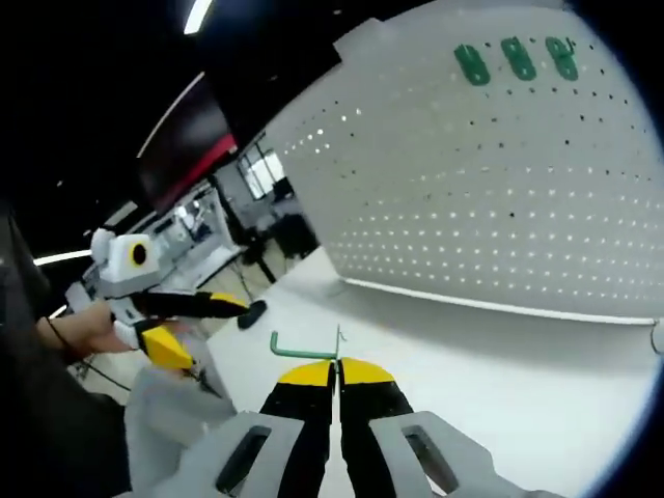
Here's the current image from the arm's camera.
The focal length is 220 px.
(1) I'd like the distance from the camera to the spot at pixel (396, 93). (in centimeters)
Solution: About 18.7 centimeters.
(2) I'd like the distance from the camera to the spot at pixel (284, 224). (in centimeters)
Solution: About 272.2 centimeters.
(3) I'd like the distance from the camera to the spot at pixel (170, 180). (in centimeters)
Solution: About 65.4 centimeters.
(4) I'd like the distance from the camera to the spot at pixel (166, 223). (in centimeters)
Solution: About 376.3 centimeters.
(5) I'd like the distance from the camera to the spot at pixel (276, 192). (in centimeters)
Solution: About 289.9 centimeters.
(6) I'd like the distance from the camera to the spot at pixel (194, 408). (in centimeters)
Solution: About 30.3 centimeters.
